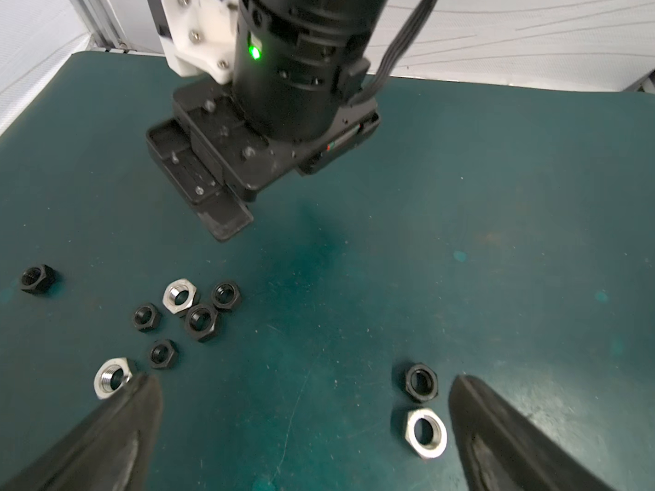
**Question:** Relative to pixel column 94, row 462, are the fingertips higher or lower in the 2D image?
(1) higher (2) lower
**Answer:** 1

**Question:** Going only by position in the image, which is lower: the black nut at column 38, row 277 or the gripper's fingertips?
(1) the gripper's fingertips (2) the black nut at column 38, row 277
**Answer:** 1

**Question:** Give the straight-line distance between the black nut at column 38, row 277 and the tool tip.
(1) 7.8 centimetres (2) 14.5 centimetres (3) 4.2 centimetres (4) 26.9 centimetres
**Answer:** 4

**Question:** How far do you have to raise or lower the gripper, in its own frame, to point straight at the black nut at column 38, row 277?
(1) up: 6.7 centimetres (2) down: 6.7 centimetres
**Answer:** 2

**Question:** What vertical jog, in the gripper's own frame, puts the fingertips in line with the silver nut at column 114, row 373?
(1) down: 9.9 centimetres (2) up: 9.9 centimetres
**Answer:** 1

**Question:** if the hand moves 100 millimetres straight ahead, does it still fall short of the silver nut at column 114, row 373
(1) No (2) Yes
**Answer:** 1

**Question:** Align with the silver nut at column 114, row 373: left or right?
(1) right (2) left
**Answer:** 2

